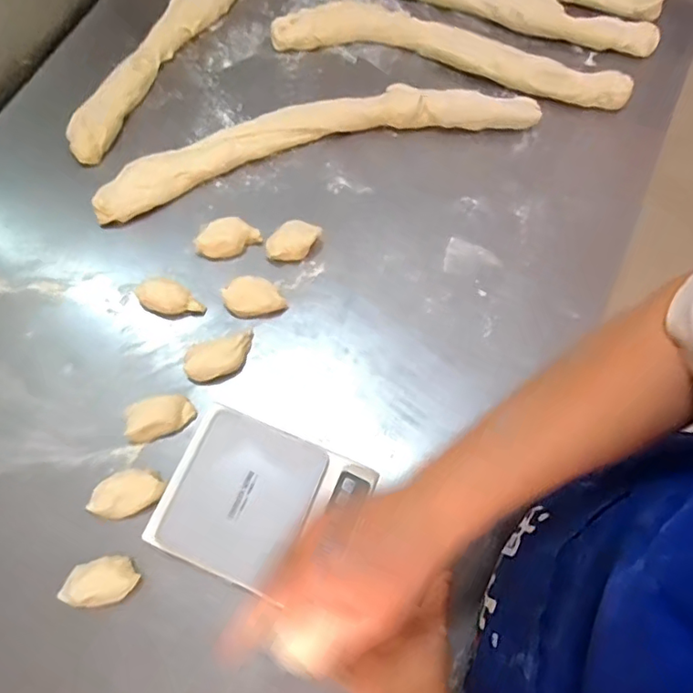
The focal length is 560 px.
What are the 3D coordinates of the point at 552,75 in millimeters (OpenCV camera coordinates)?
(271, -357, 737)

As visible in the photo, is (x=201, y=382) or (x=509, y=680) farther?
(x=201, y=382)

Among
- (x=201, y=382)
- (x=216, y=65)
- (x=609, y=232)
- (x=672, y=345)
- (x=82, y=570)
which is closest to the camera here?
(x=672, y=345)

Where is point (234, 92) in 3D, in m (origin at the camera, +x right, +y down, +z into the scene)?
(-0.149, -0.338, 0.745)

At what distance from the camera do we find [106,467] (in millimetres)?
579

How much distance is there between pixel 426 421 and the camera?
606mm

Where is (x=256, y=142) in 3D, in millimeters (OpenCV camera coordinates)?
(-111, -252, 692)

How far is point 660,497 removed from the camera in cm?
36.0

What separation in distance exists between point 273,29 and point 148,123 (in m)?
0.214

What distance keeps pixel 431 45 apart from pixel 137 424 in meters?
0.623

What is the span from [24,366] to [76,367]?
0.054 m

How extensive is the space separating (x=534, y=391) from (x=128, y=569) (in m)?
0.411

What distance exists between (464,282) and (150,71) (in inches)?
19.54

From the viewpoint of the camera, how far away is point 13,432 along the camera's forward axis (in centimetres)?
58.6

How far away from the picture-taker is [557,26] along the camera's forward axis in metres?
0.785

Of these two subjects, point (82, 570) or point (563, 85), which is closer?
point (82, 570)

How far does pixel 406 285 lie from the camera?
654mm

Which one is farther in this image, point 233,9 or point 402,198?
point 233,9

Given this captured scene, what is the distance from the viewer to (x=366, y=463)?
578 mm

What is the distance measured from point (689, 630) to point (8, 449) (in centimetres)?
60.5

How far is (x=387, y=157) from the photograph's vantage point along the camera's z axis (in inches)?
27.75

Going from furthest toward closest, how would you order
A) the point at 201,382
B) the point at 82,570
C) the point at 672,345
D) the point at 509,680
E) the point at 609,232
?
the point at 609,232
the point at 201,382
the point at 82,570
the point at 509,680
the point at 672,345

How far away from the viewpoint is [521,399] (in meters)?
0.382
